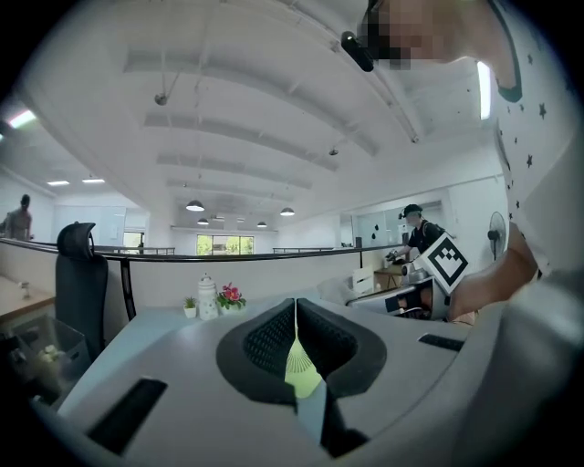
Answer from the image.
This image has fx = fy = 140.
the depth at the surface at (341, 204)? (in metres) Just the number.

4.62

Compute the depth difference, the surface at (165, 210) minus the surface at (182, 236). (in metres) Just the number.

-0.92

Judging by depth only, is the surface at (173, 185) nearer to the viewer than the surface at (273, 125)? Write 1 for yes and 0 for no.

0

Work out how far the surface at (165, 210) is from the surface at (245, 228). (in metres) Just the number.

3.51

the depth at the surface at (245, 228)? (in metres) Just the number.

6.40

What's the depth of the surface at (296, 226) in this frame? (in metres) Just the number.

6.23

